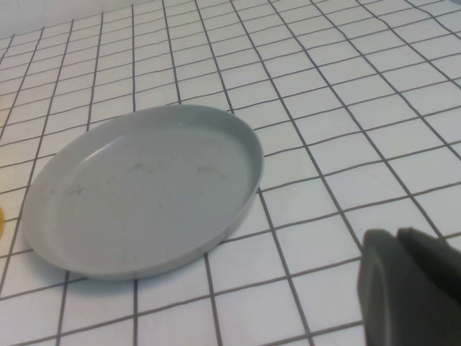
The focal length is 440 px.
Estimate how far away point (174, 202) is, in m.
0.337
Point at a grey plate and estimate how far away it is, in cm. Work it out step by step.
Position in the image: (148, 190)
Endpoints: (28, 240), (261, 147)
Size in the image = √((261 − 28)² + (240 − 147)²) = 251 px
Real size ≈ 18.8 cm
Depth = focal length × real size ÷ size in the image = 440 × 18.8 ÷ 251 = 33.0 cm
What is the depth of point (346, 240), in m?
0.286
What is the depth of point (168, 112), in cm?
41.1
